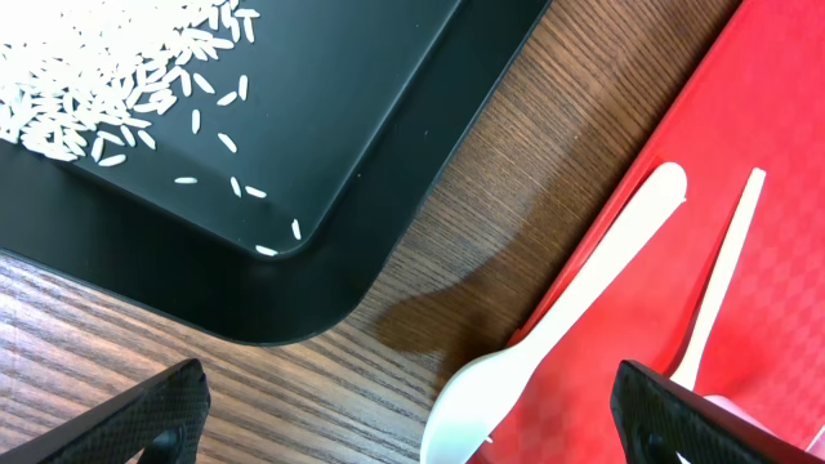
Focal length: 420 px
<question>Give me the side offset to the white spoon at <480, 395>, measured from the fingertips. Report lengths in cm. Format: JSON Count left as positive.</question>
<answer>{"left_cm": -2.4}</answer>
<question>Give me the side offset to the red tray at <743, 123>, measured from the fingertips. Report lengths in cm. Format: JSON Positive means left.</question>
<answer>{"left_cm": -15.0}</answer>
<question>Ignoring left-right and up-down, how far ahead of the fingers along the gripper's axis is the red tray (cm)? Format: JSON</question>
<answer>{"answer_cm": 12.0}</answer>
<question>In image space from the wrist cam, does the gripper go up or down toward the red tray? Format: JSON</question>
<answer>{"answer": "up"}</answer>
<question>How far is it, along the gripper's heading, from the fingertips to the white spoon at <480, 395> (cm)? Format: JSON</question>
<answer>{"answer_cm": 3.8}</answer>
